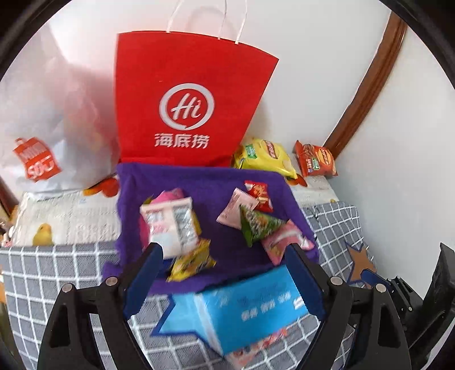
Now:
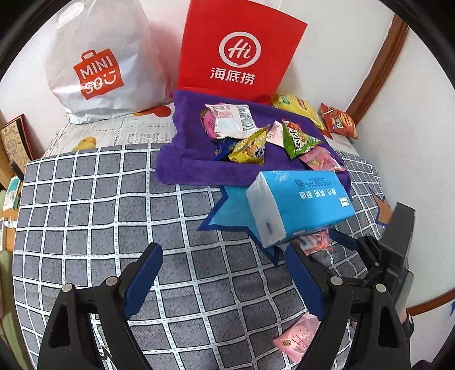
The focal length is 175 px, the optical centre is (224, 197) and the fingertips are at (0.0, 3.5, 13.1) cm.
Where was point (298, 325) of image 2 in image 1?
out of view
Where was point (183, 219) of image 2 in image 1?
[136, 327]
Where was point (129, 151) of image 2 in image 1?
[79, 253]
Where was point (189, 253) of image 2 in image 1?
[145, 355]
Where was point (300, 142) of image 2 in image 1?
[259, 228]
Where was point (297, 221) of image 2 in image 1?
[236, 343]
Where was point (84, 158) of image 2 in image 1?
[43, 258]
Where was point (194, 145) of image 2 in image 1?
[137, 252]
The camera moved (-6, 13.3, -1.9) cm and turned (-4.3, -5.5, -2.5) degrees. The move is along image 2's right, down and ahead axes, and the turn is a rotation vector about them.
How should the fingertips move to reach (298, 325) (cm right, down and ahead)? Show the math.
Match in image 1: out of view, so can't triangulate
Estimated depth ≈ 15.6 cm
Right of the camera ≈ 8.9 cm
Down from the camera ≈ 15.4 cm
Offset = (right, down, depth) - fingertips = (8.9, 15.4, 15.6) - (0.0, 3.5, 13.1) = (8.9, 11.9, 2.5) cm
Between the fingers? no
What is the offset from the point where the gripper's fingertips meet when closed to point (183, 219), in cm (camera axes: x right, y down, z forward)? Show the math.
Match in image 1: (136, 327)
Lens distortion: too large to triangulate
Estimated depth ≈ 21.1 cm
Right of the camera ≈ -5.1 cm
Down from the camera ≈ 2.6 cm
Offset = (right, down, depth) - fingertips = (-5.1, 2.6, 21.1) - (0.0, 3.5, 13.1) = (-5.1, -0.9, 8.0) cm
Between the fingers? no
